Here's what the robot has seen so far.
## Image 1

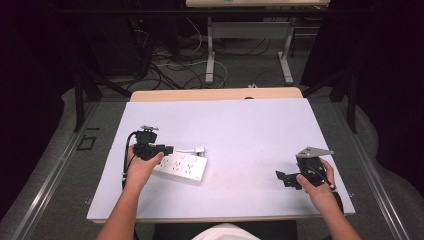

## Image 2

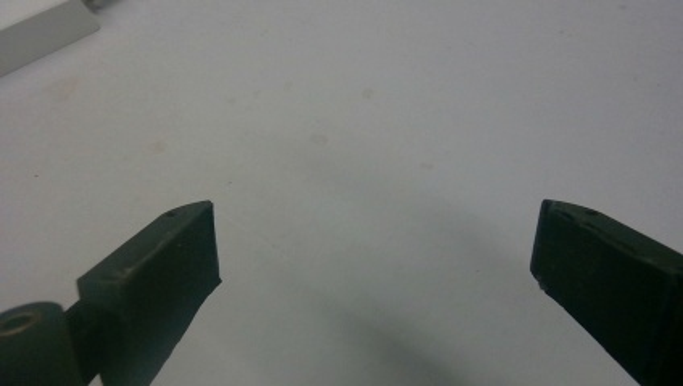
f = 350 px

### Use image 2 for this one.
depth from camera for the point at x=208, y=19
25.3 cm

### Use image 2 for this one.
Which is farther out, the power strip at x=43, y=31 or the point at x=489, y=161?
the power strip at x=43, y=31

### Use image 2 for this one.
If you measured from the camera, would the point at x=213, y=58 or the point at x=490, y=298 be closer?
the point at x=490, y=298

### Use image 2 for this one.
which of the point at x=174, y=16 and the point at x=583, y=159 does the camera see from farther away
the point at x=174, y=16

